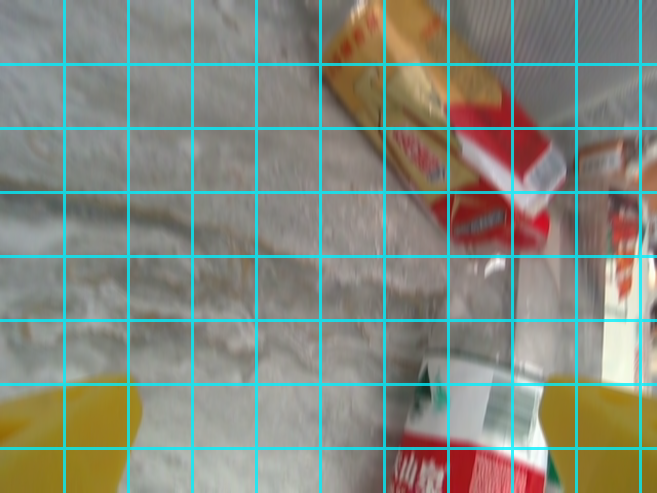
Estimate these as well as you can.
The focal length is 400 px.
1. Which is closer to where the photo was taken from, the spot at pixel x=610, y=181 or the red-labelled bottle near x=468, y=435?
The red-labelled bottle near x=468, y=435.
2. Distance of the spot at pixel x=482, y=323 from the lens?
10.1 in.
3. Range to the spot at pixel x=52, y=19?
7.3 in.
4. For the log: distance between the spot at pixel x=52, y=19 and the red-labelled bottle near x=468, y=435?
10.5 in.
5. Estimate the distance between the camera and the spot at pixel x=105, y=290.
6.8 in.
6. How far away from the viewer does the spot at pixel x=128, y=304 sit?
6.9 in.
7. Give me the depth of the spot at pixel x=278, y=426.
7.5 in.
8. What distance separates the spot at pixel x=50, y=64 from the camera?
7.2 in.
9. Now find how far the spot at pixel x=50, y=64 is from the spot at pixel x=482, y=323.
10.6 in.
